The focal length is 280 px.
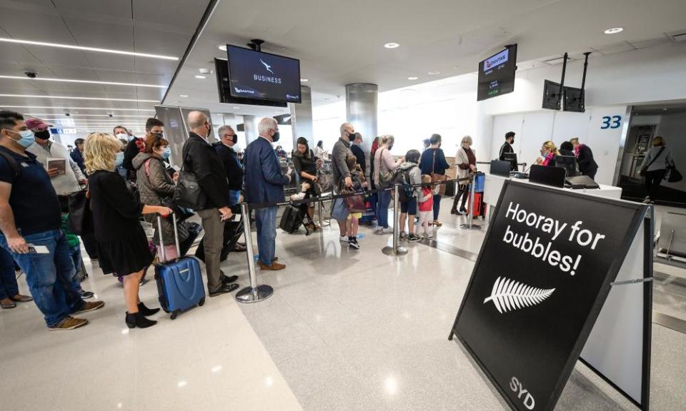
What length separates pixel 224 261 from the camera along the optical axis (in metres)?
3.83

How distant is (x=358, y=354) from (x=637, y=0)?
15.1 feet

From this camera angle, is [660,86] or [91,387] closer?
[91,387]

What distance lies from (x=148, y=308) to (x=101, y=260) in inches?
26.6

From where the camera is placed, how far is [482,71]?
487 centimetres

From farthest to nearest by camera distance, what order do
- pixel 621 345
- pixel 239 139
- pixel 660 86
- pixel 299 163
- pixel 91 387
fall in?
pixel 239 139 → pixel 660 86 → pixel 299 163 → pixel 91 387 → pixel 621 345

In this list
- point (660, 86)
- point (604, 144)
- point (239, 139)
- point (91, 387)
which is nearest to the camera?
point (91, 387)

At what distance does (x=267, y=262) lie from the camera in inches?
137

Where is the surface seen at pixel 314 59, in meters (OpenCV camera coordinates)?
(-0.50, -2.57, 4.95)

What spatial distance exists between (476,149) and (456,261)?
6.65m

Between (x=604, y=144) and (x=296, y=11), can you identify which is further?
(x=604, y=144)

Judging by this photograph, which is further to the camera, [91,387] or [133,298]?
[133,298]

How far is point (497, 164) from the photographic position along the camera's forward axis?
14.4 feet

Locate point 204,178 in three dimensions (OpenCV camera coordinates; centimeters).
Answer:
(-124, -25, 251)

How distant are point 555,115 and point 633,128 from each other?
1647mm

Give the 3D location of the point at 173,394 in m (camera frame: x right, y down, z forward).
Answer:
(-1.06, 1.18, 1.76)

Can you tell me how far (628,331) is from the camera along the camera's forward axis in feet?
4.55

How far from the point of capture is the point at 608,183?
269 inches

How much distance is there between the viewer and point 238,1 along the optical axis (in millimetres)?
2955

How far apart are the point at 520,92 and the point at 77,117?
58.6 feet

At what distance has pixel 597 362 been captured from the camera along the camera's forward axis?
1.58 m

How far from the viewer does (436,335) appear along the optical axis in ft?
7.22

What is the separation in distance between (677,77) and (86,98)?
14544mm
